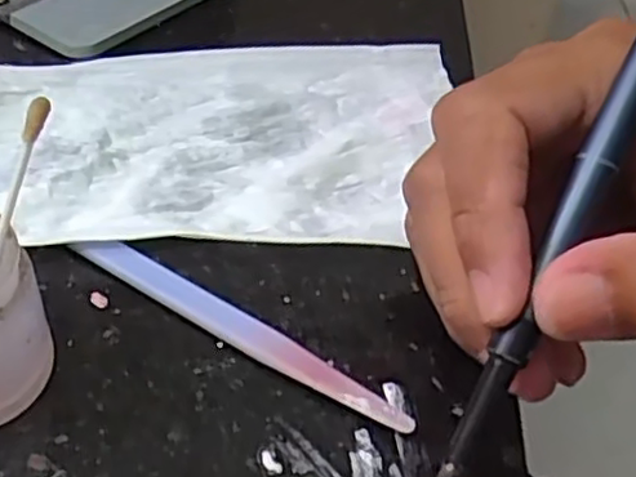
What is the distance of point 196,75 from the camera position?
28.4 centimetres

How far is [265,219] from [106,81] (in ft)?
0.283

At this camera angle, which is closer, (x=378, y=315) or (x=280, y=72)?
(x=378, y=315)

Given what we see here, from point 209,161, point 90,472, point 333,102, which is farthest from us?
point 333,102

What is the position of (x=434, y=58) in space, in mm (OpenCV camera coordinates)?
(42, -67, 303)

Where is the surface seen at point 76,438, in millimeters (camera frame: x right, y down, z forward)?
(-54, 45, 177)

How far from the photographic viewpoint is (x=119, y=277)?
211 mm

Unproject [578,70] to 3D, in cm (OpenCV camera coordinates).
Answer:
(5.5, -3.7, 18.2)

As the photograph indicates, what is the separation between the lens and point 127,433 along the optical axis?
17.9cm

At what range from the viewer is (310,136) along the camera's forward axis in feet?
0.876

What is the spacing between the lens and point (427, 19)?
346 millimetres

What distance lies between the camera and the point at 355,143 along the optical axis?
0.858ft

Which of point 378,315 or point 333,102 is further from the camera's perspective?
point 333,102

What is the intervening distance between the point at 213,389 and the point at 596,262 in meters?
0.089

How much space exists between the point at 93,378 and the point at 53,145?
0.285ft

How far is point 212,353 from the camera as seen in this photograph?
0.199 m

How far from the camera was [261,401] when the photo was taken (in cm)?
19.2

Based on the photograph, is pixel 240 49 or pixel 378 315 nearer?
pixel 378 315

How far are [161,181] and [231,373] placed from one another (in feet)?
0.229

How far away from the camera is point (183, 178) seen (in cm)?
24.1

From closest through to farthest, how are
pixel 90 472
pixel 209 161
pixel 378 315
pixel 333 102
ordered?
pixel 90 472, pixel 378 315, pixel 209 161, pixel 333 102

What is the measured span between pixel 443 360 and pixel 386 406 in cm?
2.6

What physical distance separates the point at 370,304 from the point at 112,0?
0.173 metres
